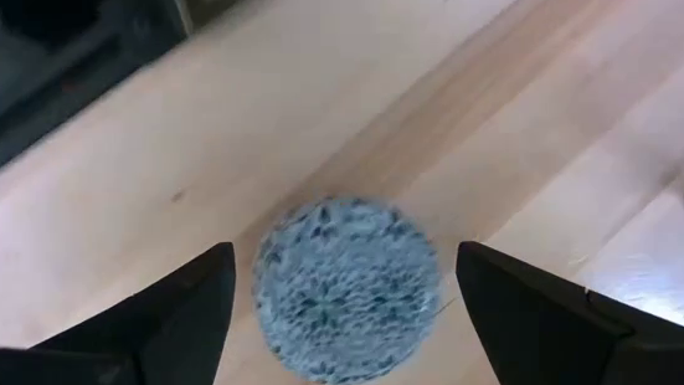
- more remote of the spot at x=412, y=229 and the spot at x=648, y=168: the spot at x=648, y=168
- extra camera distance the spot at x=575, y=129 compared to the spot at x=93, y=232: 5.8 centimetres
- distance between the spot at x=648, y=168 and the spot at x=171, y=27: 22.7 centimetres
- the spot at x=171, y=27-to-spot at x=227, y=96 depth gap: 2.0 centimetres
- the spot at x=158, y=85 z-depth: 13.8 centimetres
